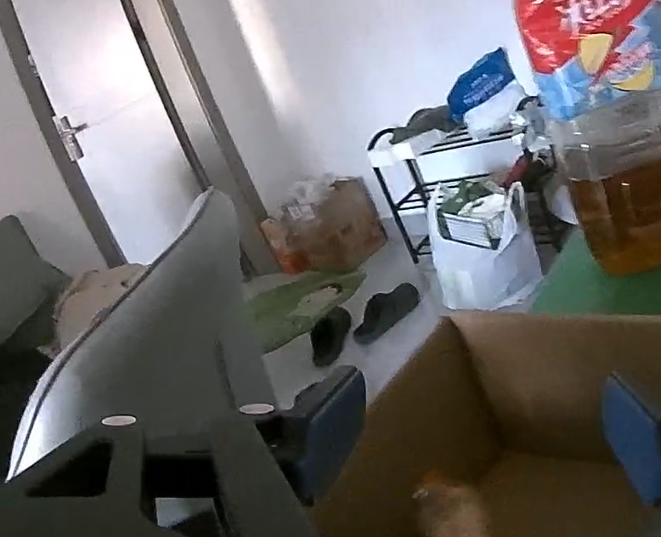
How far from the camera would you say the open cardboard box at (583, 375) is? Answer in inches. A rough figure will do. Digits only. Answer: 11
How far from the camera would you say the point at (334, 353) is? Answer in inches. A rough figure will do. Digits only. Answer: 82
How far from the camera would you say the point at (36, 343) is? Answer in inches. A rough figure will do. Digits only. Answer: 72
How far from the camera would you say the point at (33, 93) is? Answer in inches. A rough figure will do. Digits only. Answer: 85
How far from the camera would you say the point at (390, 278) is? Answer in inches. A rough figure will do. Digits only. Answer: 95
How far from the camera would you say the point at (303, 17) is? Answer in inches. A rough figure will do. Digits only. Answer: 94
